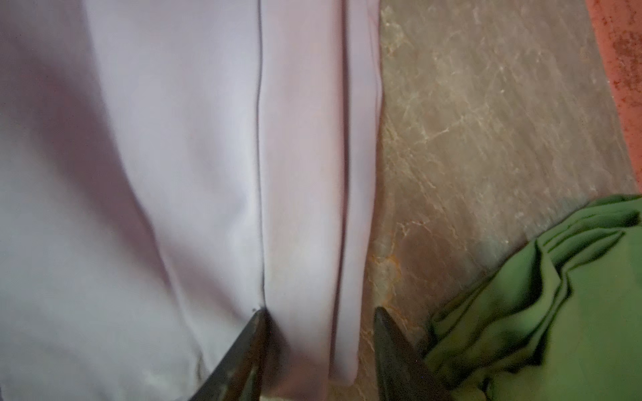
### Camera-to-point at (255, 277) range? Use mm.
From the viewpoint of this photo, the point at (255, 277) is 99 mm away.

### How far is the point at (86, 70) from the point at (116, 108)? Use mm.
The point at (86, 70) and the point at (116, 108) are 15 mm apart.

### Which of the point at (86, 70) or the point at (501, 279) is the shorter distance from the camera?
Between the point at (86, 70) and the point at (501, 279), the one more in the foreground is the point at (86, 70).

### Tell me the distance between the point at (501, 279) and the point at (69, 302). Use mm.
The point at (501, 279) and the point at (69, 302) are 220 mm apart.

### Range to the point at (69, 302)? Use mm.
The camera is separated from the point at (69, 302) by 72 mm.

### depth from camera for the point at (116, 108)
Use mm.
The point at (116, 108) is at a depth of 82 mm.

